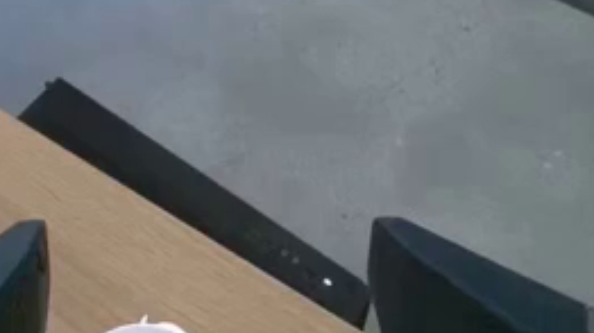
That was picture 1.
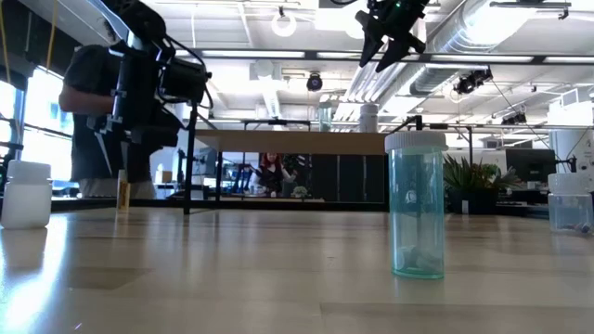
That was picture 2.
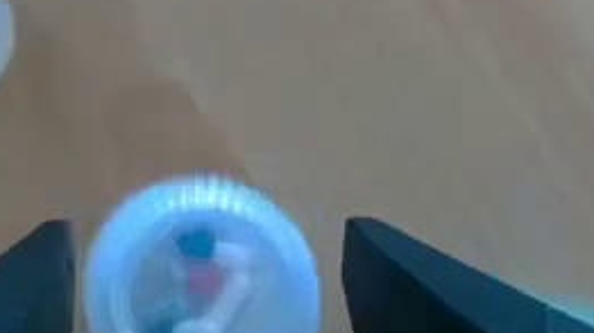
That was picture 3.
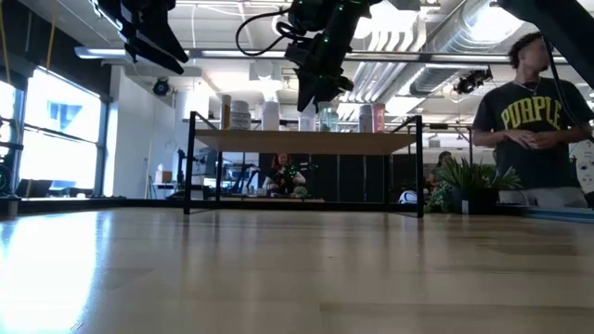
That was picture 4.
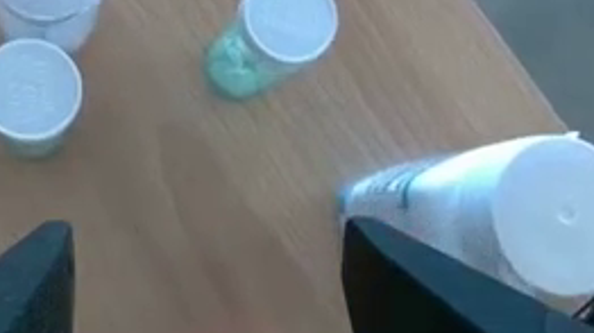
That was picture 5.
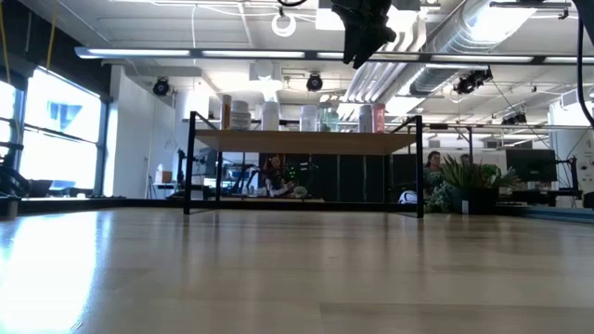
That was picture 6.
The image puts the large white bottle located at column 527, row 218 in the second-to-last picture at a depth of 0.19 m.
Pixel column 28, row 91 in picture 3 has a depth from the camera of 0.15 m.
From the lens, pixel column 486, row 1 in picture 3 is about 0.18 m away.
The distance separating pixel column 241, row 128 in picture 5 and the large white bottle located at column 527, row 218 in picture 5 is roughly 0.10 m.
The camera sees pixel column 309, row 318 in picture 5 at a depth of 0.26 m.
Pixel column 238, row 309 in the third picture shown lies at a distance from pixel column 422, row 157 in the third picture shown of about 0.08 m.
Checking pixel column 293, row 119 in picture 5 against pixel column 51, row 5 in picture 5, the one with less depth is pixel column 51, row 5 in picture 5.
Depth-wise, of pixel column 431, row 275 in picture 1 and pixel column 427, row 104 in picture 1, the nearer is pixel column 431, row 275 in picture 1.
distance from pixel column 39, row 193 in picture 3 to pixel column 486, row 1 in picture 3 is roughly 0.11 m
